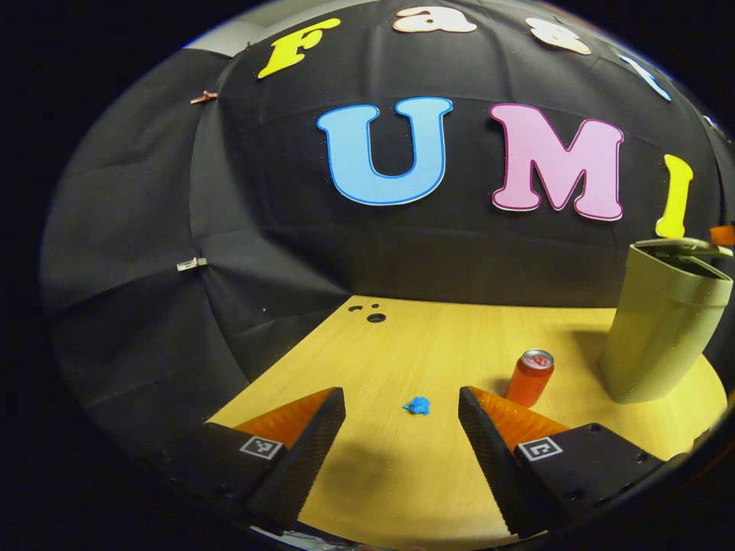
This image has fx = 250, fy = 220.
Q: From this vantage point, how far off is the desktop seen at [398, 344]?
A: 20.4 inches.
Q: Quick one: the point at [317, 355] nearer the lens than the point at [403, 329]? (Y/N)
A: Y.
Q: In this image, is the point at [365, 145] over 30 inches away from the camera? (Y/N)
A: N.
Q: What is the Euclidean distance between the point at [261, 262] and the desktop seen at [398, 344]?
A: 20.1 inches.
Q: Where along the depth axis is the point at [589, 389], counting from the camera?
A: 10.1 inches.
Q: What distance separates the point at [556, 206] from the camera?
A: 16.3 inches.
